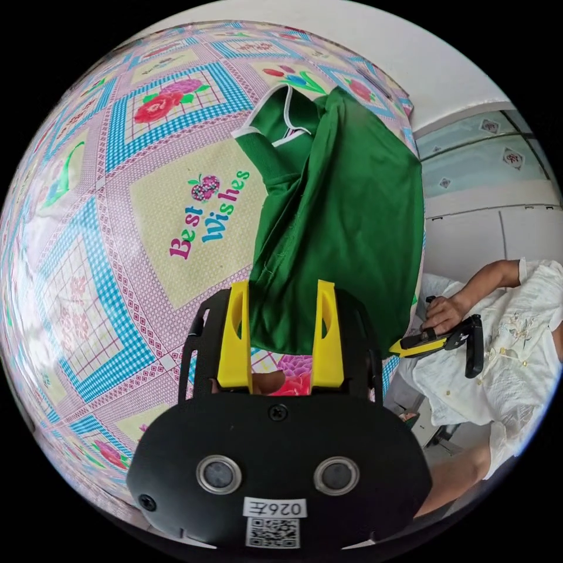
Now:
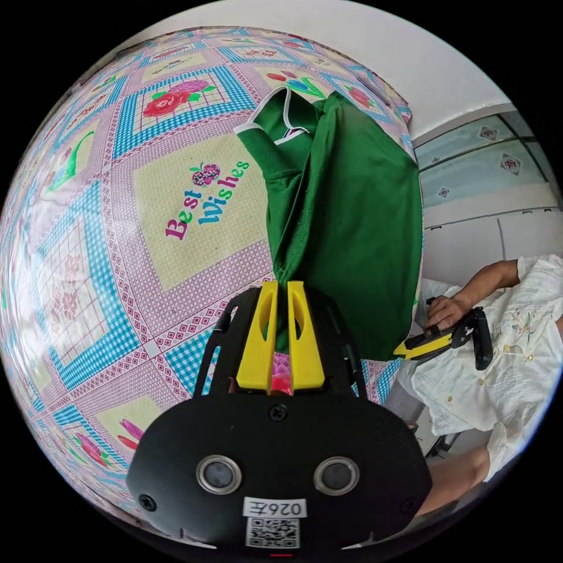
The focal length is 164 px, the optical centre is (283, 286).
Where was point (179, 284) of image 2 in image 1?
[188, 302]
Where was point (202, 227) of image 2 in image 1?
[206, 245]
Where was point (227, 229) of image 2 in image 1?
[231, 246]
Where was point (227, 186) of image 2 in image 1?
[228, 199]
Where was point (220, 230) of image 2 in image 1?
[224, 248]
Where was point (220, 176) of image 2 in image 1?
[220, 189]
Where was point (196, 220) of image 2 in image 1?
[200, 238]
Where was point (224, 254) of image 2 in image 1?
[230, 271]
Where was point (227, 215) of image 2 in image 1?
[230, 231]
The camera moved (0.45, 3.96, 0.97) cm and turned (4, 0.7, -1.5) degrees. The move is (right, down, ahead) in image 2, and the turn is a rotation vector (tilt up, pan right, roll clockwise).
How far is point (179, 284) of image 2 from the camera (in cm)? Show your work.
Match in image 1: (188, 302)
Lens distortion: too large to triangulate
Estimated depth ≈ 21.2 cm
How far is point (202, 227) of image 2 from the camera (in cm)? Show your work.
Match in image 1: (206, 245)
Lens distortion: too large to triangulate
Estimated depth ≈ 22.0 cm
